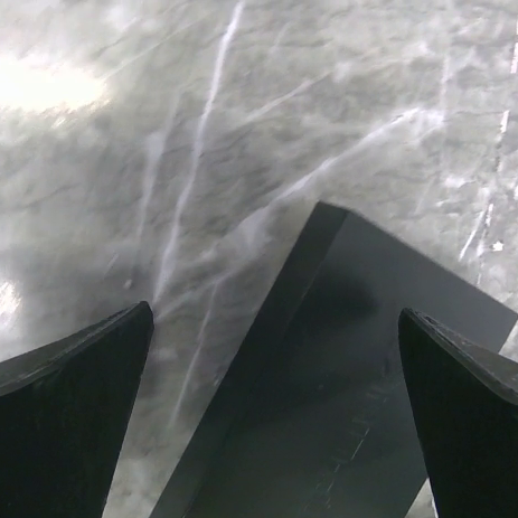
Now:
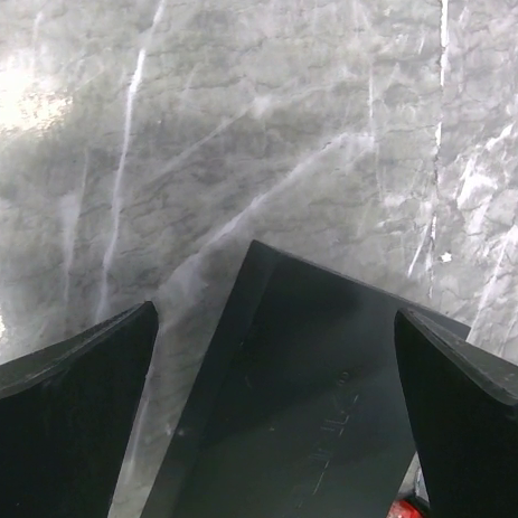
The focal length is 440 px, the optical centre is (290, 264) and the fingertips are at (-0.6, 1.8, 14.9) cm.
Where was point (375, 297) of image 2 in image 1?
[429, 275]
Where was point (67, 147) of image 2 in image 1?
[160, 86]
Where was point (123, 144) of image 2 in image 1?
[211, 91]
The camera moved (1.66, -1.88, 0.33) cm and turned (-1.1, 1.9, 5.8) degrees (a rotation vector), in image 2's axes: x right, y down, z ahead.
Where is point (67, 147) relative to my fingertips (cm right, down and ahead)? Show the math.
Match in image 1: (160, 86)
Lens distortion: small
Without the rotation = (160, 86) rotated by (1.1, -1.9, -5.8) degrees = (125, 89)
Disparity in x = 125 − 67 = 58 px
Pixels from centre = 125 − 290 = -165 px
Depth = (focal length × move right − pixels from centre × move ahead) ÷ disparity = (440 × 1.66 − (-165) × 0.33) ÷ 58 = (730.4 − (-54.45)) ÷ 58 = 784.85 ÷ 58 = 13.5 cm
Right of the camera = (x − centre x) × depth ÷ focal length = (67 − 290) × 13.5 ÷ 440 = -6.8 cm
Down from the camera = (y − centre y) × depth ÷ focal length = (147 − 264) × 13.5 ÷ 440 = -3.6 cm
Offset = (right, down, depth) − fingertips = (-6.8, -3.6, 13.5) − (-0.6, 1.8, 14.9) = (-6.2, -5.4, -1.4) cm
Between the fingers? no
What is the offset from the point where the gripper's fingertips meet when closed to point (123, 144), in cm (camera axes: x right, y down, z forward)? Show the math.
Match in image 1: (211, 91)
Lens distortion: small
Without the rotation = (211, 91) rotated by (1.1, -1.9, -5.8) degrees = (177, 90)
Disparity in x = 177 − 123 = 54 px
Pixels from centre = 177 − 290 = -113 px
Depth = (focal length × move right − pixels from centre × move ahead) ÷ disparity = (440 × 1.66 − (-113) × 0.33) ÷ 54 = (730.4 − (-37.29)) ÷ 54 = 767.69 ÷ 54 = 14.2 cm
Right of the camera = (x − centre x) × depth ÷ focal length = (123 − 290) × 14.2 ÷ 440 = -5.4 cm
Down from the camera = (y − centre y) × depth ÷ focal length = (144 − 264) × 14.2 ÷ 440 = -3.9 cm
Offset = (right, down, depth) − fingertips = (-5.4, -3.9, 14.2) − (-0.6, 1.8, 14.9) = (-4.8, -5.7, -0.7) cm
Between the fingers? no
